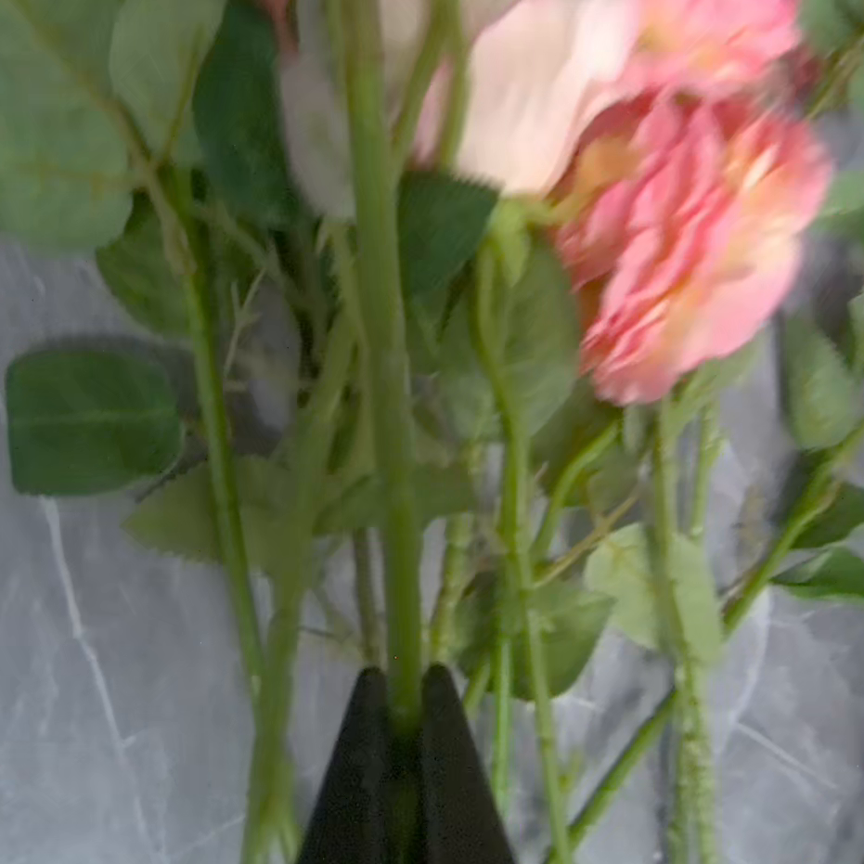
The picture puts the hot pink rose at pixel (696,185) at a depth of 5.4 inches.
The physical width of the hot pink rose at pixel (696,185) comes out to 2.1 inches.
